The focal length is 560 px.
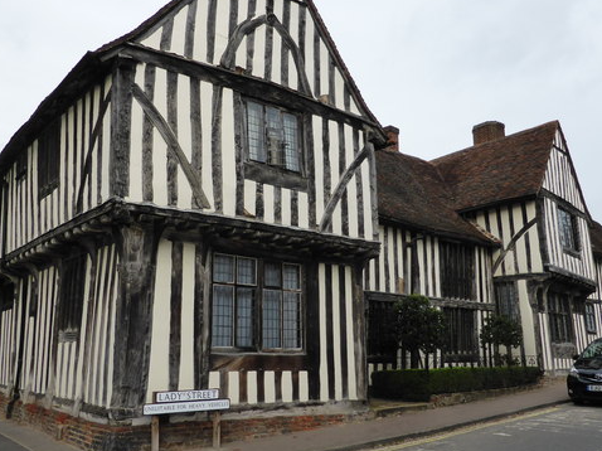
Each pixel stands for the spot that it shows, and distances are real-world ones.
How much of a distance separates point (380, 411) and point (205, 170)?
19.7ft

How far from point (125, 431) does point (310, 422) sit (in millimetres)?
3538

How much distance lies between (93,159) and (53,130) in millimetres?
2780

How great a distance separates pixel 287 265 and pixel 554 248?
38.1 ft

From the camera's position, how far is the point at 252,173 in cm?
999

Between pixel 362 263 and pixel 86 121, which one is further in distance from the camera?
pixel 362 263

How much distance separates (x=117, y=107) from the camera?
864 centimetres

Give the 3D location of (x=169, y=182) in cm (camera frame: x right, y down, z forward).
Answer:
(-209, -69, 889)

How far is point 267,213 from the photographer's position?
32.9 ft

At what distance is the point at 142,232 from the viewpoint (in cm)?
862

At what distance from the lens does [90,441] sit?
27.2 feet

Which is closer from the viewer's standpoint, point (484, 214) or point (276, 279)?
point (276, 279)

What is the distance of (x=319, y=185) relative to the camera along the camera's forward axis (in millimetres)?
11030

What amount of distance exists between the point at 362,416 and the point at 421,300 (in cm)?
347

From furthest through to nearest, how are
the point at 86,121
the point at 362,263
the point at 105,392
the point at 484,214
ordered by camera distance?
the point at 484,214, the point at 362,263, the point at 86,121, the point at 105,392

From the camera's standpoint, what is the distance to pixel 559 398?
1354 centimetres

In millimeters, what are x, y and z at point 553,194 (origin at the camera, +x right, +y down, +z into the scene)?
(8625, -1060, 19067)

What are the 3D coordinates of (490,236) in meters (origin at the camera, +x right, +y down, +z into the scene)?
(6.43, 0.36, 18.97)

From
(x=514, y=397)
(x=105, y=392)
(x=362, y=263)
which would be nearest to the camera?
(x=105, y=392)

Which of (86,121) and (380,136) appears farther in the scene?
(380,136)

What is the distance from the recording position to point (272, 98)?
34.6 ft

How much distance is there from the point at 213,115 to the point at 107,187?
7.29 ft

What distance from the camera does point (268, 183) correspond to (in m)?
10.2
